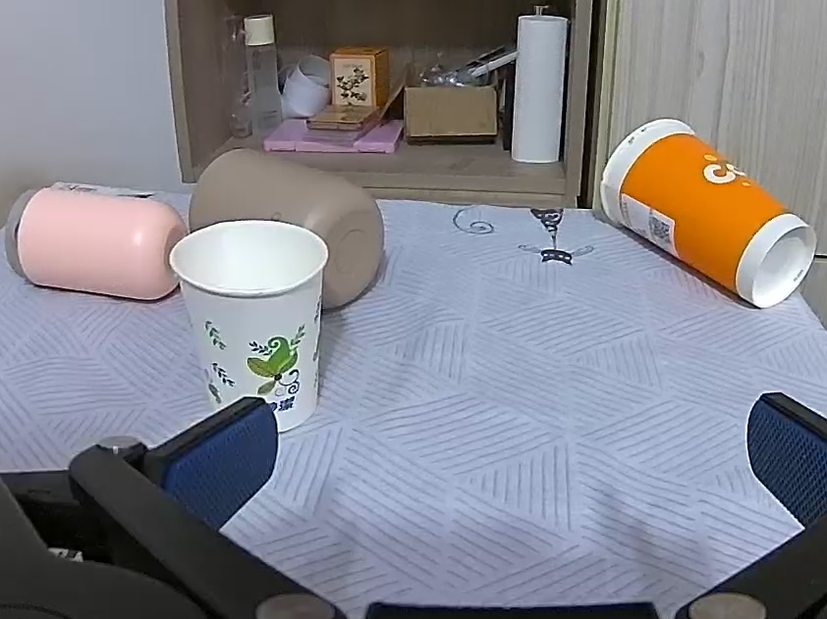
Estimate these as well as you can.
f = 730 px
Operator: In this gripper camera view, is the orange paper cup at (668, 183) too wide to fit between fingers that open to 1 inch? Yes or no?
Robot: Yes
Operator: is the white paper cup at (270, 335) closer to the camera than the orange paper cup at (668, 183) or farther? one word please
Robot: Closer
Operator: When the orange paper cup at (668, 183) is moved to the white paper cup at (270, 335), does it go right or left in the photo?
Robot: Left
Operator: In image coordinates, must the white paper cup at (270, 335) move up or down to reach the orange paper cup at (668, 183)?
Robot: Up
